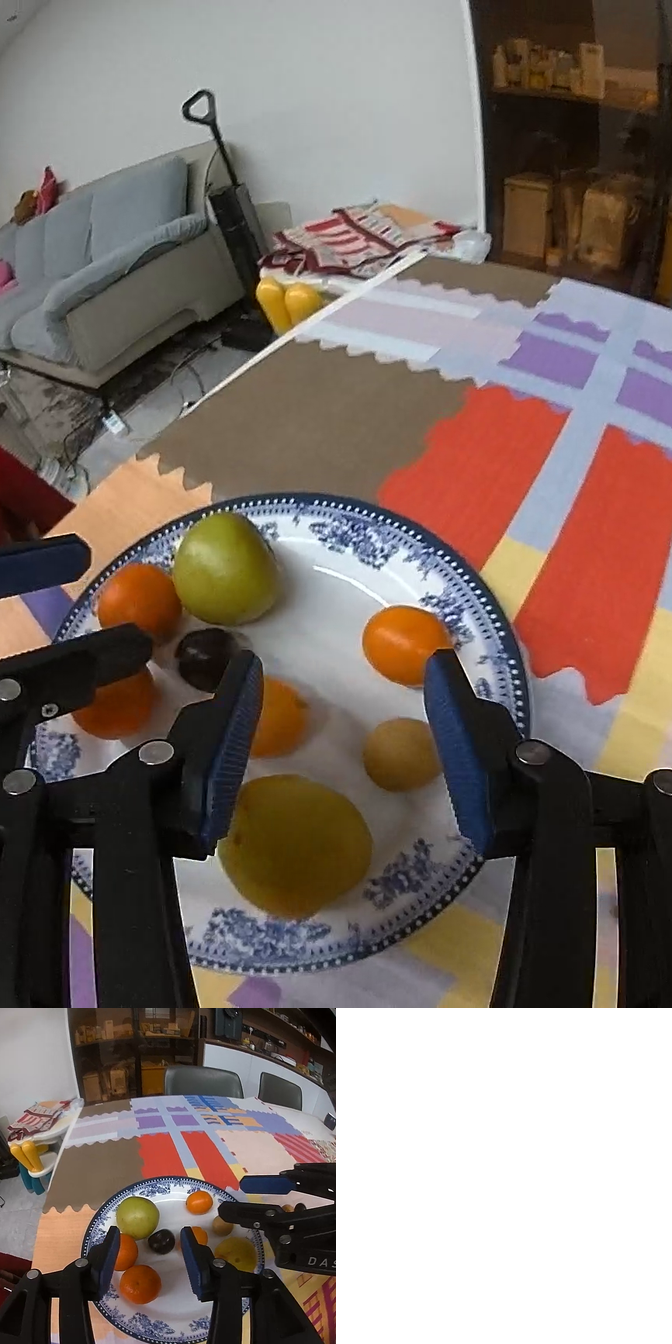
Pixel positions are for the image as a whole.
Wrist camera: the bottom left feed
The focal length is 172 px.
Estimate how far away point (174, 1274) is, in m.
0.17
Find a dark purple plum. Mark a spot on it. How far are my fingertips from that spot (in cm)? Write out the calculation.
Where the fingertips would meet: pixel (150, 1232), depth ≈ 13.1 cm
Dark purple plum: pixel (161, 1241), depth ≈ 17.5 cm
Forward = object depth − fingertip depth = 17.5 − 13.1 = 4.4 cm
Right of the fingertips ≈ 1.2 cm
Down from the fingertips ≈ 2.2 cm
Total distance = √(forward² + right² + down²) = √(4.4² + 1.2² + 2.2²) = 5.1 cm
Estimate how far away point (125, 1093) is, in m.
1.14
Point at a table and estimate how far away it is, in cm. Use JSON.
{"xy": [96, 1167], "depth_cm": 29.2}
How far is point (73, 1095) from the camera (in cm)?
124.5
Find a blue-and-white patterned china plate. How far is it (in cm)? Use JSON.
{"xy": [144, 1324], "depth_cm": 12.7}
